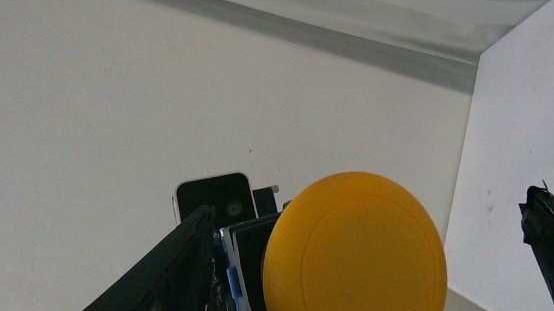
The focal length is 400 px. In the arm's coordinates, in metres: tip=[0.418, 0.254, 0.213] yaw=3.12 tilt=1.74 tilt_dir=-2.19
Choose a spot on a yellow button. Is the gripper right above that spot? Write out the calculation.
Yellow button: pixel (354, 273)
Going straight down, the gripper lands: right of the picture
Gap right in the picture ≈ -0.009 m
Gap up in the picture ≈ -0.024 m
Picture right, in the arm's axes = (cos(yaw), sin(yaw)) = (cos(3.12), sin(3.12)) = (-1.000, 0.022)
Picture up, in the arm's axes = (-sin(yaw), cos(yaw)) = (-0.022, -1.000)
Move = gap right × picture right + gap up × picture up = -0.009 × (-1.000, 0.022) + (-0.024) × (-0.022, -1.000) = (0.010, 0.024) m
Goal = tip + move = (0.418, 0.254) + (0.010, 0.024) = (0.428, 0.278) m
Length of the move = √(0.010² + 0.024²) = 0.026 m
Lined up (within 0.02 m)? 0.026 ≥ 0.02, so no
